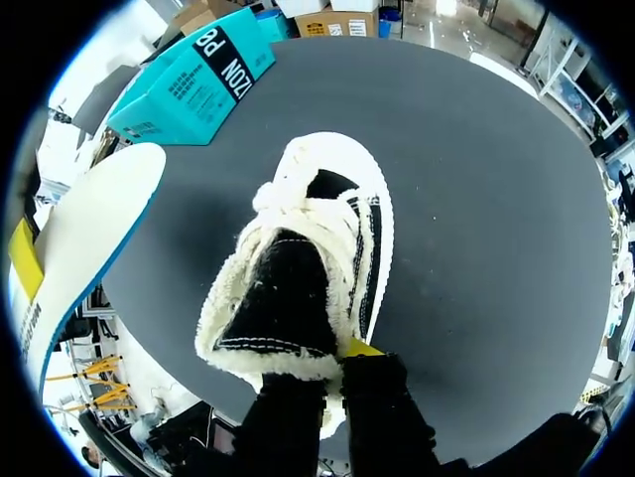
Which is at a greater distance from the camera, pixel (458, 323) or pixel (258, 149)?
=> pixel (258, 149)
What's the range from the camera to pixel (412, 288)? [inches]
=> 7.2in
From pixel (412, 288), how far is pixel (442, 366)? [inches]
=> 3.6in
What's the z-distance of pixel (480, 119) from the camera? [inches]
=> 7.5in
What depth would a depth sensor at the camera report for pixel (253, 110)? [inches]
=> 9.6in
